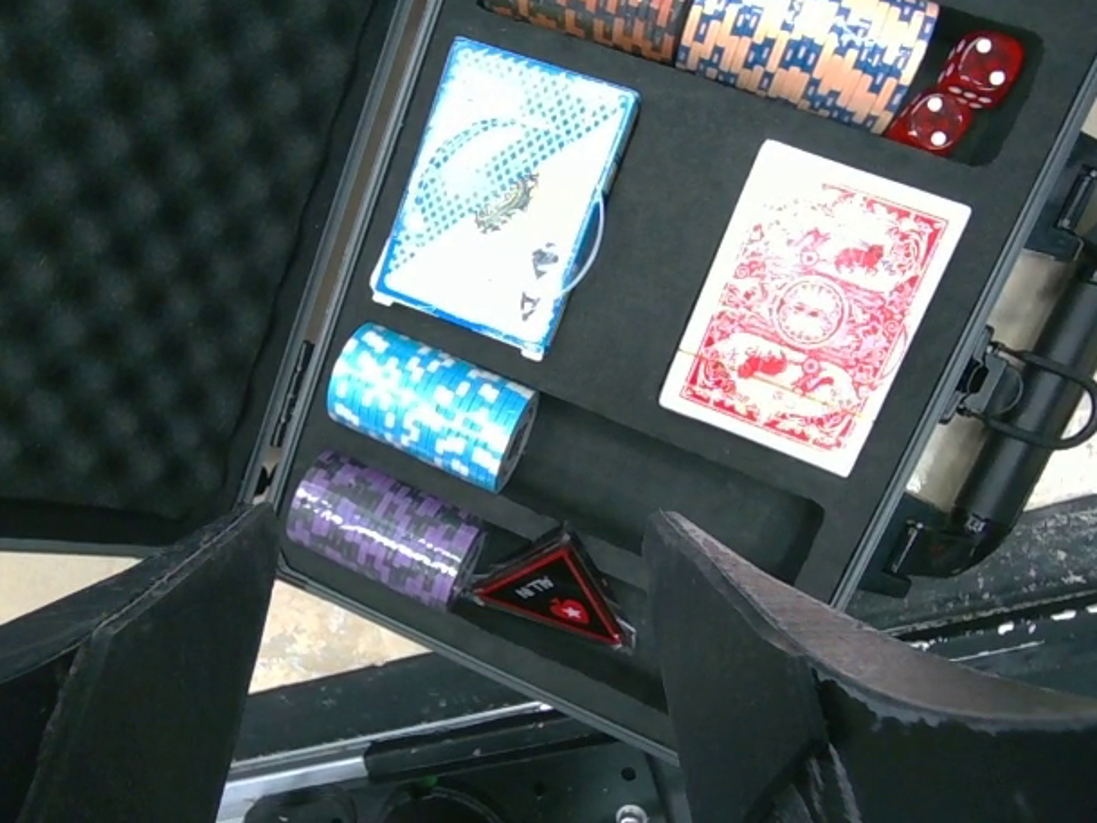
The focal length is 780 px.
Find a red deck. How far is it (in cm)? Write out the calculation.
Location: (815, 301)
Endpoints: (759, 442), (867, 173)
Size in pixels = sqrt((867 - 759)**2 + (442 - 173)**2) = 290 px
Physical size ~ 9.0 cm
Distance from the camera = focal length * physical size / size in pixels = 780 * 9.0 / 290 = 24.2 cm
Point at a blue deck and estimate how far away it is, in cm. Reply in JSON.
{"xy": [508, 193], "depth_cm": 25.7}
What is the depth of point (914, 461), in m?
0.25
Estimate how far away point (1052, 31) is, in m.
0.23
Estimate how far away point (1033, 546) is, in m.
0.31
